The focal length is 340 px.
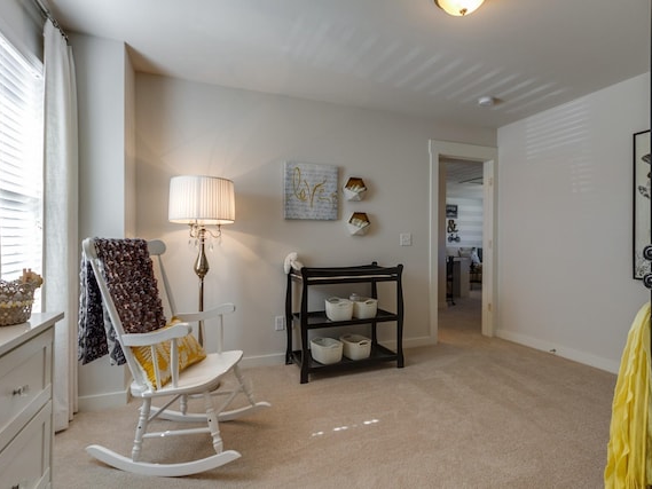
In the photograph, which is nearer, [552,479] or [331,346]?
[552,479]

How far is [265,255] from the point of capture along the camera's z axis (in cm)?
284

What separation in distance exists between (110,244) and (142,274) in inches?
9.6

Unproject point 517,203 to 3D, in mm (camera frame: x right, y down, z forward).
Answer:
(1996, -428, 3457)

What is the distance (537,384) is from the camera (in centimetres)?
241

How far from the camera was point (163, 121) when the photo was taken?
2571mm

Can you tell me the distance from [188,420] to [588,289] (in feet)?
10.6

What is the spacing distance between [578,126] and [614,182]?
0.60 meters

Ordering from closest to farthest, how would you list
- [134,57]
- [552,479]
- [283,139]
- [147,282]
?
[552,479] < [147,282] < [134,57] < [283,139]

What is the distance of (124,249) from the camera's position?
5.82ft

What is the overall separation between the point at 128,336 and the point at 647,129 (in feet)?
11.9

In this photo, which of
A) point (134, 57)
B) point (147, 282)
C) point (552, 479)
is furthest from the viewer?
point (134, 57)

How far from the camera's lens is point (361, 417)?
1988mm

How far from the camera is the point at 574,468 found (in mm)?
1495

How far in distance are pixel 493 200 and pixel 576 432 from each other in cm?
245

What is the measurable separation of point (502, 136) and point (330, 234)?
88.0 inches

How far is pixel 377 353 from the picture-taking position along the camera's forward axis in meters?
2.86

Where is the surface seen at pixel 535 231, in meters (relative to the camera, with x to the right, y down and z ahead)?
(2.07, -0.12, 3.28)

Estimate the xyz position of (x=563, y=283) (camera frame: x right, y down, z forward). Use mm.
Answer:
(2182, 359, 3040)

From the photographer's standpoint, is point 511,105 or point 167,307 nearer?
point 167,307

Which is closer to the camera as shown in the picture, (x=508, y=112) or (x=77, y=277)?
(x=77, y=277)

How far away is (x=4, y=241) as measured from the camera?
1636mm

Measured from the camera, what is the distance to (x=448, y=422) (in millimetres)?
1916
